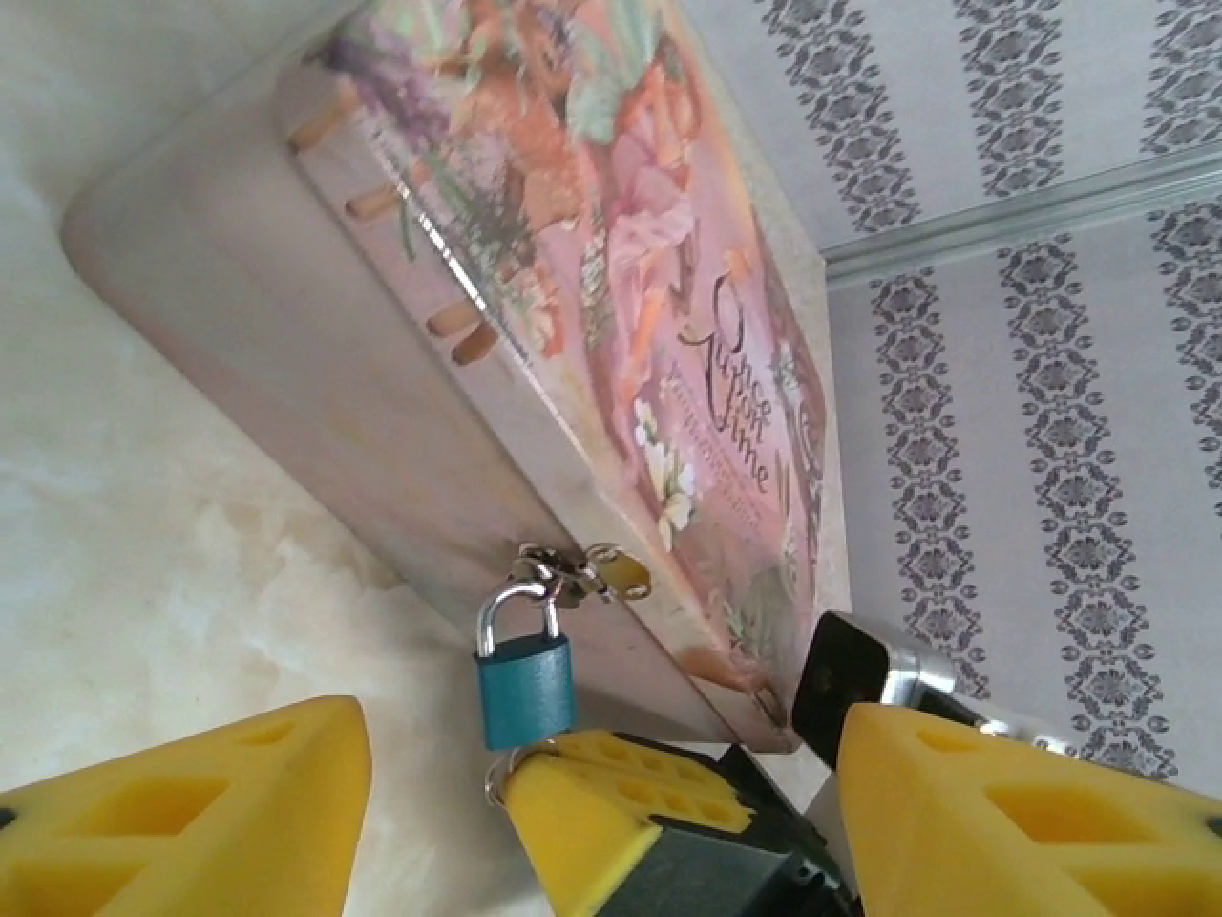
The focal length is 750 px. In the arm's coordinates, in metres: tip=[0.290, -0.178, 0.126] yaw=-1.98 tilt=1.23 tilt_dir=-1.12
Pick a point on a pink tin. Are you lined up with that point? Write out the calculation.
Pink tin: pixel (506, 325)
Spot straight below the gripper: (95, 728)
Offset right in the image ~ 0.012 m
Offset up in the image ~ 0.071 m
Image right, in the arm's axes = (cos(yaw), sin(yaw)) = (cos(-1.98), sin(-1.98)) = (-0.398, -0.917)
Image up, in the arm's axes = (-sin(yaw), cos(yaw)) = (0.917, -0.398)
Move = offset right * image right + offset up * image up = 0.012 * (-0.398, -0.917) + 0.071 * (0.917, -0.398) = (0.060, -0.039) m
Goal = tip + move = (0.290, -0.178) + (0.060, -0.039) = (0.350, -0.217) m
Length of the move = sqrt(0.060**2 + (-0.039)**2) = 0.072 m
Lined up (within 0.02 m)? 0.072 >= 0.02, so no
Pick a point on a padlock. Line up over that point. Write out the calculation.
Padlock: pixel (524, 669)
Spot straight below the gripper: (95, 728)
Offset right in the image ~ 0.070 m
Offset up in the image ~ 0.015 m
Image right, in the arm's axes = (cos(yaw), sin(yaw)) = (cos(-1.98), sin(-1.98)) = (-0.398, -0.917)
Image up, in the arm's axes = (-sin(yaw), cos(yaw)) = (0.917, -0.398)
Move = offset right * image right + offset up * image up = 0.070 * (-0.398, -0.917) + 0.015 * (0.917, -0.398) = (-0.014, -0.070) m
Goal = tip + move = (0.290, -0.178) + (-0.014, -0.070) = (0.276, -0.248) m
Length of the move = sqrt((-0.014)**2 + (-0.070)**2) = 0.071 m
Already lined up (within 0.02 m)? 0.071 >= 0.02, so no
